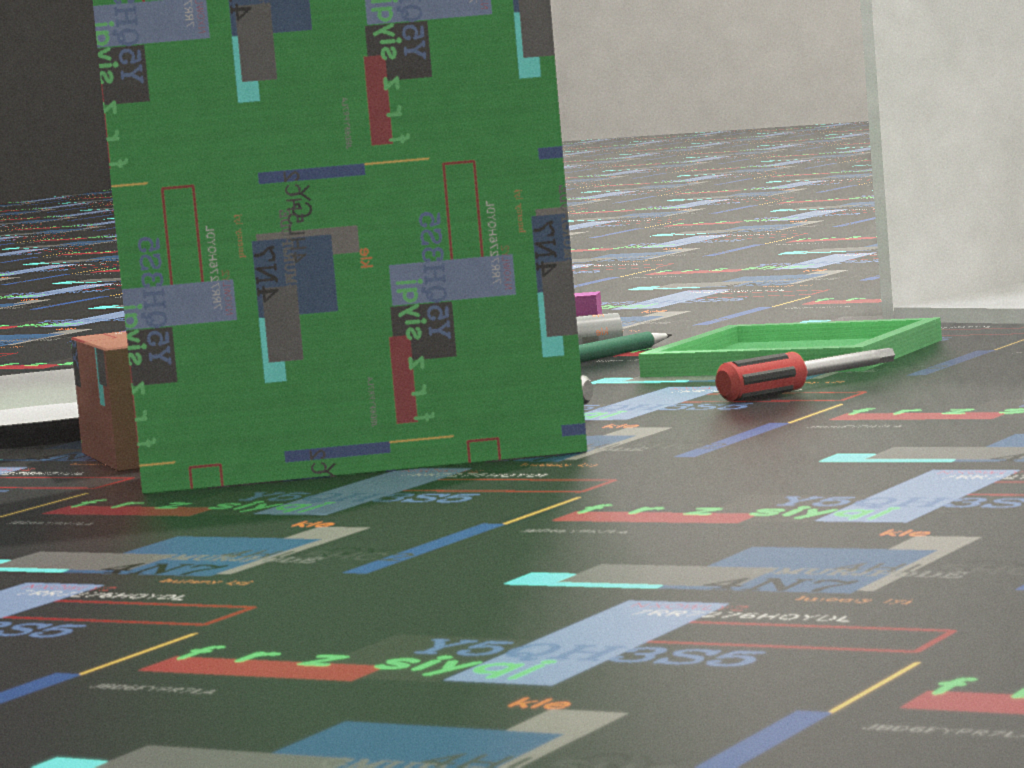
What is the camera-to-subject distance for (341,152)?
1187 mm

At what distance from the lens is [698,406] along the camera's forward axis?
133.0 centimetres

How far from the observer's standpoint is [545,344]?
1.202 m

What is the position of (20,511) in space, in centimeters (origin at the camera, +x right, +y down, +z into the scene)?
(-20.2, 5.2, 118.0)

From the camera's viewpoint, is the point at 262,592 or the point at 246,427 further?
the point at 246,427

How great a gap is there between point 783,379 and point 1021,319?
27.3 cm

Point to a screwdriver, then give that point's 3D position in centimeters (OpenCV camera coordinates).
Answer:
(785, 372), at (12.8, -0.5, 133.9)

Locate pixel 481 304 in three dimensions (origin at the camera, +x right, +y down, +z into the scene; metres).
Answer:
(-0.013, -0.033, 1.198)

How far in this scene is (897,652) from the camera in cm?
77.6

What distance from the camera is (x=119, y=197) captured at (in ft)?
3.879

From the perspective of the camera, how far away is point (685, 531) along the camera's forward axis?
3.266ft

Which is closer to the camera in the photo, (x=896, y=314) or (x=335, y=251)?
(x=335, y=251)

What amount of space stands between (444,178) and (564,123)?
4.179 metres

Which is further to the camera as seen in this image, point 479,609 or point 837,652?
point 479,609

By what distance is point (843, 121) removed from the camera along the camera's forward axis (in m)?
5.058

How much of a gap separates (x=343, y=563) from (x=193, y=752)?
0.263m

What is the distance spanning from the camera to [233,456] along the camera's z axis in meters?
1.197

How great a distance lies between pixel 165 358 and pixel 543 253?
0.536 feet
